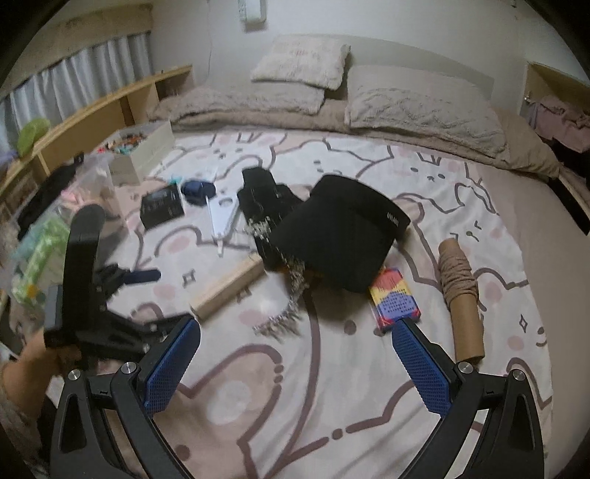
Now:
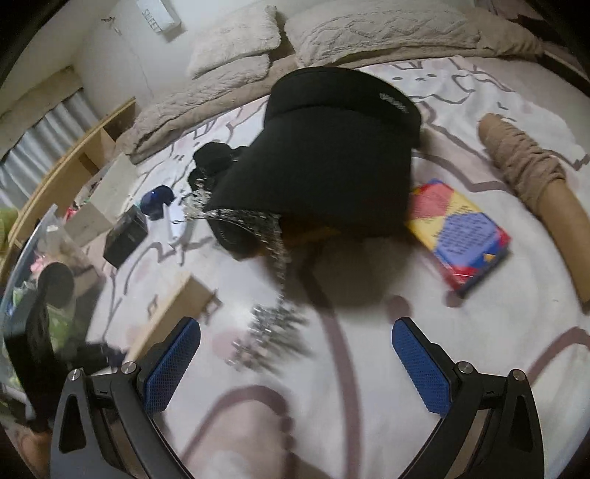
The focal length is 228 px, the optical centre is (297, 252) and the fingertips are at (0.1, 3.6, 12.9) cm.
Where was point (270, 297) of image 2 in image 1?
[284, 299]
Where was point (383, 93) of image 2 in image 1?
[390, 211]
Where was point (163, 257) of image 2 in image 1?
[202, 243]
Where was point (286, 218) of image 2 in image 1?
[308, 264]
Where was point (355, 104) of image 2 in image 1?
[369, 216]
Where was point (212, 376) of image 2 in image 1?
[239, 334]
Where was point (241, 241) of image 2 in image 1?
[274, 261]
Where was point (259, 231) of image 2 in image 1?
[288, 261]
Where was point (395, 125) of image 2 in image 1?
[387, 232]
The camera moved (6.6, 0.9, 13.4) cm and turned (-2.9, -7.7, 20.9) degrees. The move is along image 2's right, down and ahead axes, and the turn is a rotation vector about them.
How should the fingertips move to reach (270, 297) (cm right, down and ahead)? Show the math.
Same point in image 1: (284, 299)
Lens distortion: small
With the camera's turn undone = (284, 299) rotated by (2.9, 7.7, -20.9) degrees = (330, 284)
Parallax in x = 330 − 270 = 60 px
Pixels from centre = 330 − 297 = 33 px
Depth = (focal length × move right − pixels from centre × move ahead) ÷ parallax = (228 × 6.6 − 33 × 13.4) ÷ 60 = (1504.8 − 442.2) ÷ 60 = 1062.6 ÷ 60 = 17.7 cm
Right of the camera = (x − centre x) × depth ÷ focal length = (270 − 297) × 17.7 ÷ 228 = -2.1 cm
Down from the camera = (y − centre y) × depth ÷ focal length = (297 − 252) × 17.7 ÷ 228 = 3.5 cm
From the fingertips = (right, down, depth) − fingertips = (-2.1, 3.5, 17.7) − (0.1, 3.6, 12.9) = (-2.2, -0.1, 4.8) cm
If I closed now, would that point be between the fingertips? no
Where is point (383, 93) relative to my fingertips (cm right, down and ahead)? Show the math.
Same point in image 1: (390, 211)
Lens distortion: too large to triangulate
Estimated depth ≈ 14.2 cm
Right of the camera ≈ 7.0 cm
Down from the camera ≈ -13.0 cm
From the fingertips = (right, down, depth) − fingertips = (7.0, -13.0, 14.2) − (0.1, 3.6, 12.9) = (6.9, -16.6, 1.3) cm
If I closed now, would that point be between the fingertips? no
